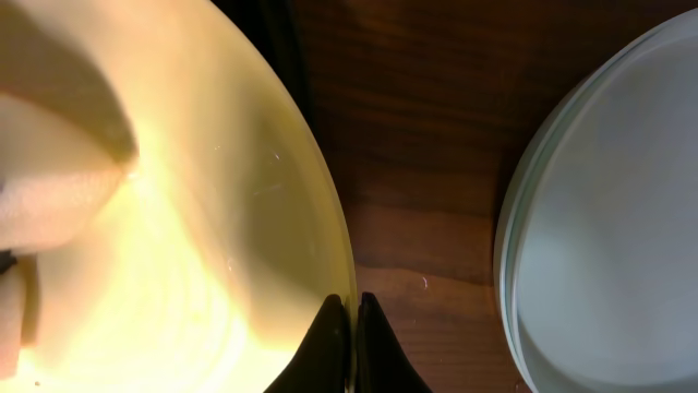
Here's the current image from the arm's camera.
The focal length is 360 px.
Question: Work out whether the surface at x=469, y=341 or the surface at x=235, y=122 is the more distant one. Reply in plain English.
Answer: The surface at x=469, y=341 is deeper.

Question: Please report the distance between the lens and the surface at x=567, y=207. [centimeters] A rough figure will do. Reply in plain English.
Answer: I'd say 15 centimeters.

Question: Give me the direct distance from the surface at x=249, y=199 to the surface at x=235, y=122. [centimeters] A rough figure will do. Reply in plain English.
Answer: It's about 2 centimeters.

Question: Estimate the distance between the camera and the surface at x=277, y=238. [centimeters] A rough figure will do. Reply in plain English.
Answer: Close to 11 centimeters.

